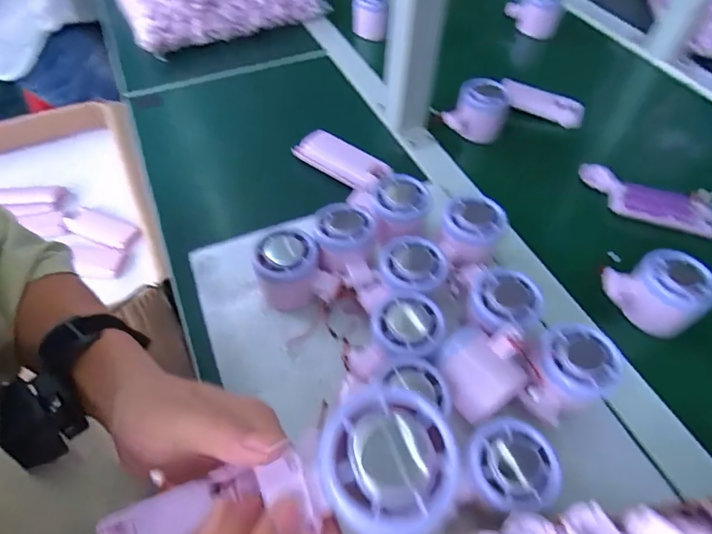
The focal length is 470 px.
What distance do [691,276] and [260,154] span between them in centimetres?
77.2

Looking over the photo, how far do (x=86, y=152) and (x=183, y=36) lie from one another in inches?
10.08

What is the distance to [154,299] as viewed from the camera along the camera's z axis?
53.6 centimetres

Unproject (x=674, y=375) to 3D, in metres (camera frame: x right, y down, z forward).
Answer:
(0.557, 0.190, 0.823)

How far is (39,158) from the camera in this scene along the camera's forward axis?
76.8 centimetres

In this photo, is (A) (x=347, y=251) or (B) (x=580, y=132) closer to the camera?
(A) (x=347, y=251)

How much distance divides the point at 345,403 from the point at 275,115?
766 millimetres

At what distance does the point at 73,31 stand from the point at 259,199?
0.558 metres

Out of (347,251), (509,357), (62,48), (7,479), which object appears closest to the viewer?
(7,479)

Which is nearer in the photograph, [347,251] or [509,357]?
[509,357]

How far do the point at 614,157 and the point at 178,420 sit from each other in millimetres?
840

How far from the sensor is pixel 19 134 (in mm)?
754

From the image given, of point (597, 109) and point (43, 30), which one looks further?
point (43, 30)

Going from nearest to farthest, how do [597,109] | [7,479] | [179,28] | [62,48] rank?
[7,479] → [179,28] → [597,109] → [62,48]

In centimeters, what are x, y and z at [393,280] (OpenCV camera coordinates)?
(3.0, 1.1, 37.8)

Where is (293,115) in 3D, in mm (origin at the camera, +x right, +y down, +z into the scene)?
(-113, -273, 836)

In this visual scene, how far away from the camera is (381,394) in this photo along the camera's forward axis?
192 mm

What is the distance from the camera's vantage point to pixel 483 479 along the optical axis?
0.291 m

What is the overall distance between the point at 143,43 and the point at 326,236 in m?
0.509

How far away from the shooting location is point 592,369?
334mm

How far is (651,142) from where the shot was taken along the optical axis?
754mm

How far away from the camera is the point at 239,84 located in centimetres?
85.9

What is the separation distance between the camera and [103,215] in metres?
0.651
